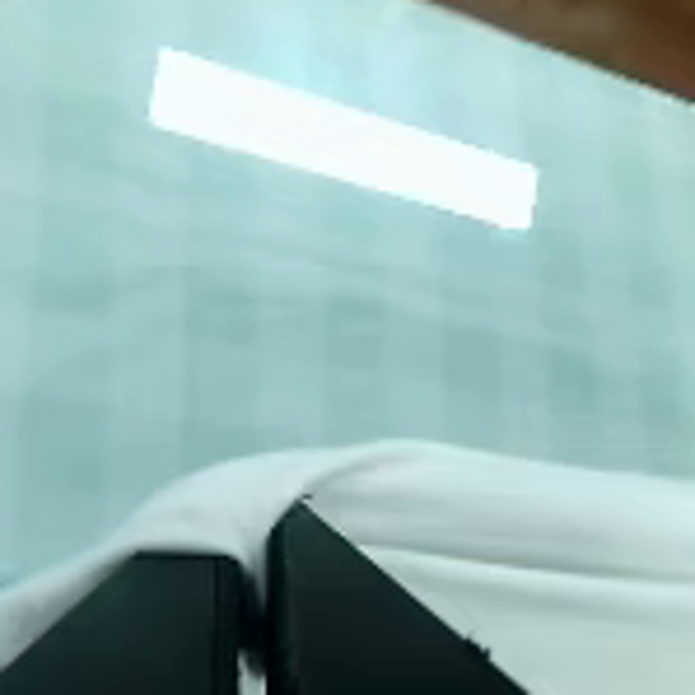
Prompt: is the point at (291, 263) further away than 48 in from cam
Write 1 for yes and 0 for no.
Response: 0

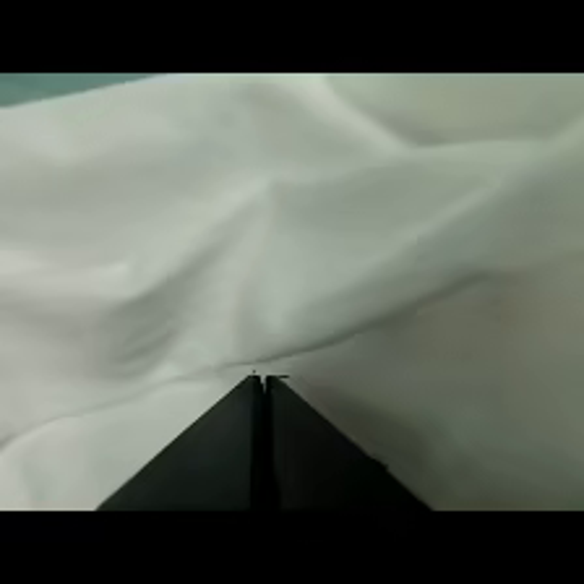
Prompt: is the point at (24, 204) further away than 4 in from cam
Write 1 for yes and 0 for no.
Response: 1

